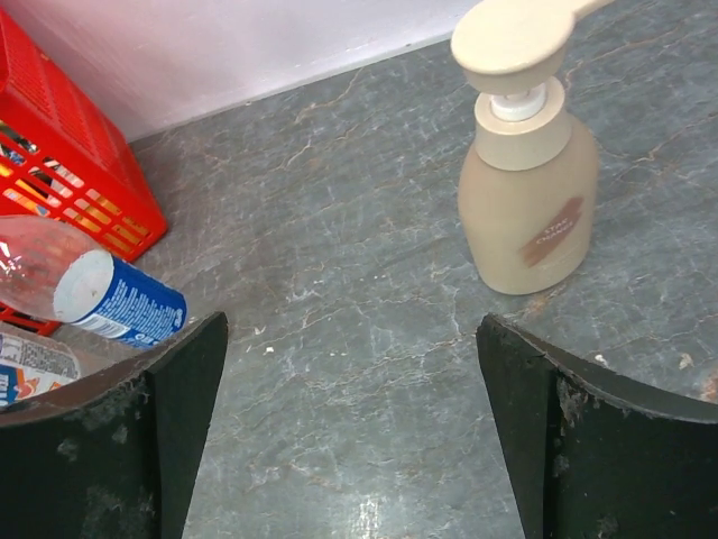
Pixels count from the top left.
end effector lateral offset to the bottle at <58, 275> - 19.0 cm left.
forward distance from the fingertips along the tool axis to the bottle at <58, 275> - 9.7 cm.
